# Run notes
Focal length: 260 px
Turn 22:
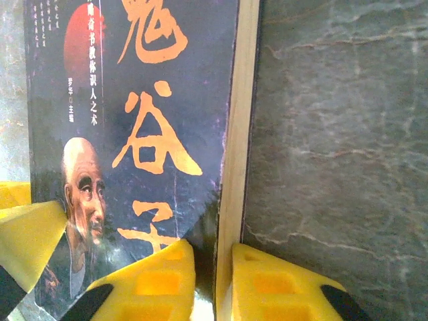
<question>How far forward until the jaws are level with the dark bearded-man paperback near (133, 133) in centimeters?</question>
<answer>Approx. 2.9 cm</answer>
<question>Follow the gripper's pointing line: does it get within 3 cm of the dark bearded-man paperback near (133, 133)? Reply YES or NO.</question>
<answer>NO</answer>
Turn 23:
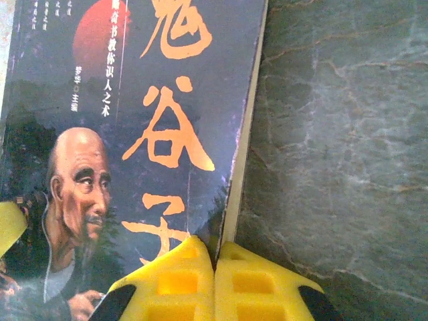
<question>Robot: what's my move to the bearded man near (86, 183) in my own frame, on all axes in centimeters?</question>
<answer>5.9 cm to the left, then 1.1 cm up, then 3.1 cm forward</answer>
